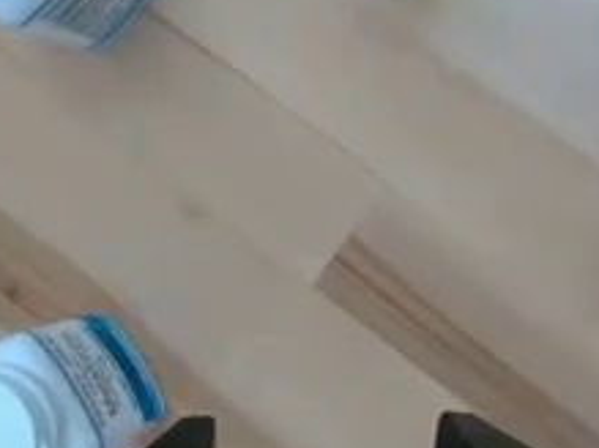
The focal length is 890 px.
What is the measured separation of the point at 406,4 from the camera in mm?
300

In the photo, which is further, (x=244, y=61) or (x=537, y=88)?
(x=244, y=61)

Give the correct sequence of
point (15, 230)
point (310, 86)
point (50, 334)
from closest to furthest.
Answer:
point (50, 334) < point (310, 86) < point (15, 230)

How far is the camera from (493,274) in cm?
29.6

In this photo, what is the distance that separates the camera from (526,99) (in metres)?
0.292

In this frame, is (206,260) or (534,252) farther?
(206,260)

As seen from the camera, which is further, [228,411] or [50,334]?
[228,411]

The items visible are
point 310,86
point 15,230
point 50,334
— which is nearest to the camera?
point 50,334

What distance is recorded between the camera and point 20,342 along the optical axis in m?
0.272

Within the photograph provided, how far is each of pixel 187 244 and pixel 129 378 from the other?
0.052 metres

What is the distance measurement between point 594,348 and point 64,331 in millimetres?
174

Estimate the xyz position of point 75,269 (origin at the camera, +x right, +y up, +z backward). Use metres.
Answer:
(-0.086, -0.017, -0.333)

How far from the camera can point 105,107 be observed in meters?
0.327

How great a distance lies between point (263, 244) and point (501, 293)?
8.3 centimetres

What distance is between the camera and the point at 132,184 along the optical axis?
32.6 cm

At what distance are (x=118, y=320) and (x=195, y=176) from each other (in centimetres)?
6.2

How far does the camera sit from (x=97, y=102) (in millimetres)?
328

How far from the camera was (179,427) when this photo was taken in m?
0.099

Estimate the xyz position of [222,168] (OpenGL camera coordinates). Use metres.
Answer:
(-0.028, 0.019, -0.317)

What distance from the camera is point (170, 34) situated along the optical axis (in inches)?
12.61

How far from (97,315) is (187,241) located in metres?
0.046

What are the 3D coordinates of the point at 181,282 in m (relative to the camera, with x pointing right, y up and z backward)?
(-0.043, -0.022, -0.322)
